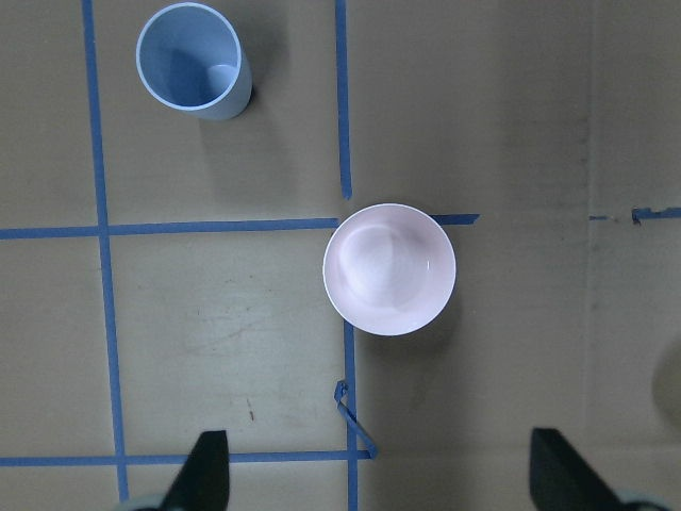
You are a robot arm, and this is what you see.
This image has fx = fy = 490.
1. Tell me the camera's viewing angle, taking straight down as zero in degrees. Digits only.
6
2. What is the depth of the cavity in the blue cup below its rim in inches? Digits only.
3.7
